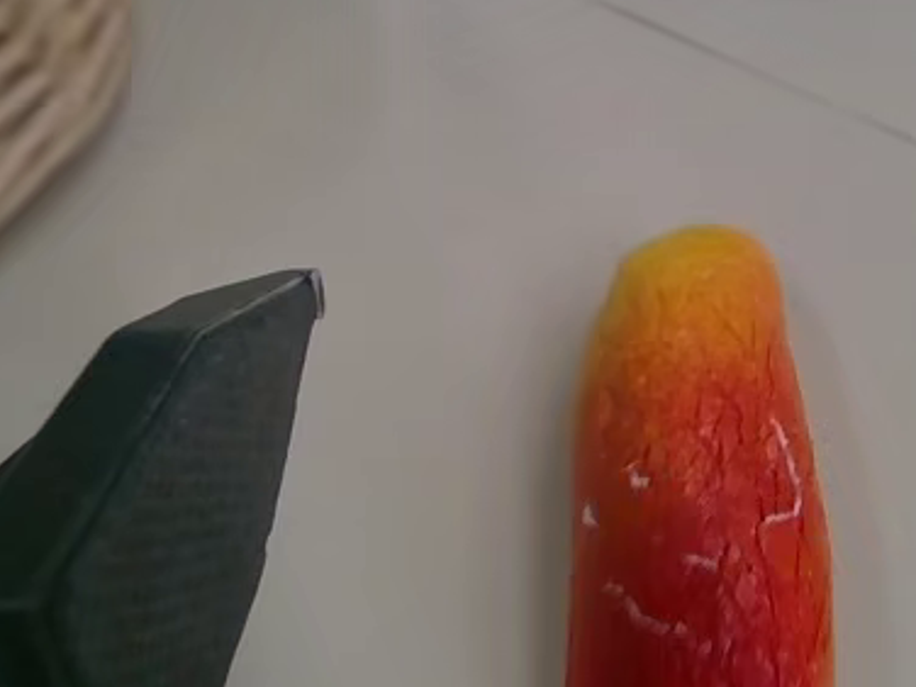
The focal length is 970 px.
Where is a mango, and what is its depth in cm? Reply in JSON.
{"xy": [697, 517], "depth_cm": 16.4}
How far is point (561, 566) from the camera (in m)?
0.192
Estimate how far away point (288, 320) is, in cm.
9.5
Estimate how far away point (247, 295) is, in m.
0.088
